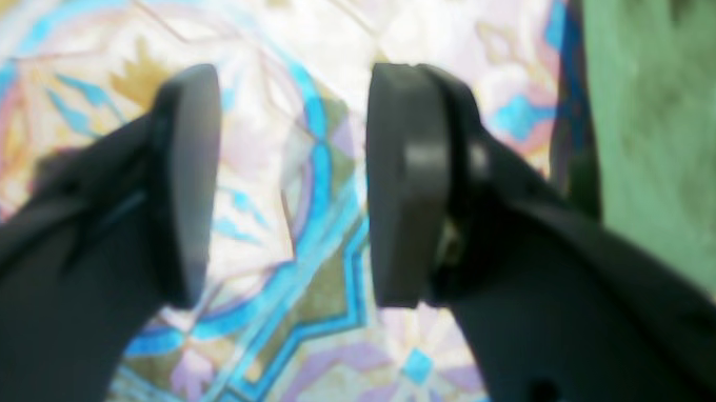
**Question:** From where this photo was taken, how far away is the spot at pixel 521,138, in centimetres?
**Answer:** 17.1cm

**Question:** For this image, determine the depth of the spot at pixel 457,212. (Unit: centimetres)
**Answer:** 8.8cm

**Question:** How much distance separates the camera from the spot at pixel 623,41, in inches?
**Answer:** 7.1in

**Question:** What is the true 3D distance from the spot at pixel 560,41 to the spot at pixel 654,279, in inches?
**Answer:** 4.9in

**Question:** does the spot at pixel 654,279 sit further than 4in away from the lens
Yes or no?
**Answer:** no

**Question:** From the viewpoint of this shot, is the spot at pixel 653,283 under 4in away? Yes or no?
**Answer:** yes

